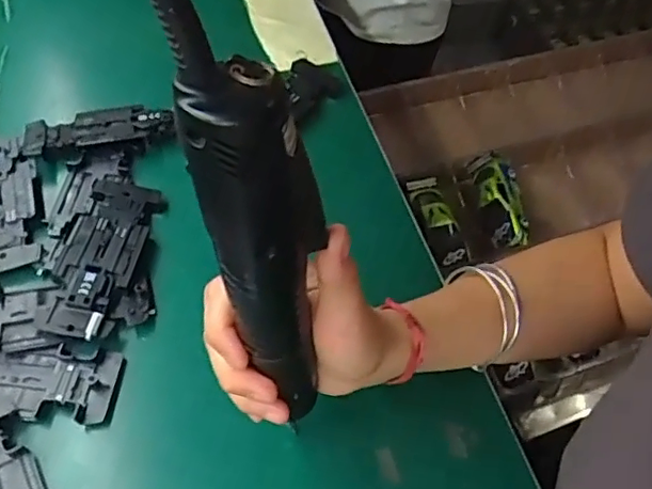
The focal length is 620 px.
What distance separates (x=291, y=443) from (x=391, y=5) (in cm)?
63.4

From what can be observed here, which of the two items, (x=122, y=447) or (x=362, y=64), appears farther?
(x=362, y=64)

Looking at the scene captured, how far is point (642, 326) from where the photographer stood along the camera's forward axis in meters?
0.404

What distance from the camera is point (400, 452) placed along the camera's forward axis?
37.2 cm

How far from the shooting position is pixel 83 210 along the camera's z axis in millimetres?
456

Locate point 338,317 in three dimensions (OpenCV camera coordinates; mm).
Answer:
(6, 34, 283)

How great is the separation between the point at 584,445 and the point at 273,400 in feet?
0.521

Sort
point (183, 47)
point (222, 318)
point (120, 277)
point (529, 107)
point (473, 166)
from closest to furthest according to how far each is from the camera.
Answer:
point (183, 47) < point (222, 318) < point (120, 277) < point (473, 166) < point (529, 107)

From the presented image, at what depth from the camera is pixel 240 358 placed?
289mm

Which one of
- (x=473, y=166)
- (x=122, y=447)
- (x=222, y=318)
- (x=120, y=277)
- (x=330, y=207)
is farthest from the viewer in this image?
(x=473, y=166)

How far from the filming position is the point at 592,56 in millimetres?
896

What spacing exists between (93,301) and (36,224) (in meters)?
0.084

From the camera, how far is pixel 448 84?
2.795 feet

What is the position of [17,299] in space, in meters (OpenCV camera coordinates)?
(-0.199, 0.036, 0.412)

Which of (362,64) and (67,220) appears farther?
(362,64)

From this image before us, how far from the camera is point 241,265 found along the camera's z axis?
0.240m

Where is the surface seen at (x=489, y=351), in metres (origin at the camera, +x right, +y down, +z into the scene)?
(0.101, 0.066, 0.376)

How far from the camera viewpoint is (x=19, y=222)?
0.441 m

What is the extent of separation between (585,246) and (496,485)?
16.7 cm

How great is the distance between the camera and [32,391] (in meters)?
0.380

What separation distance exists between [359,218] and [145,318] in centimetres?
25.8

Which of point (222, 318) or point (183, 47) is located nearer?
point (183, 47)

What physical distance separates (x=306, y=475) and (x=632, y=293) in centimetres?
23.9
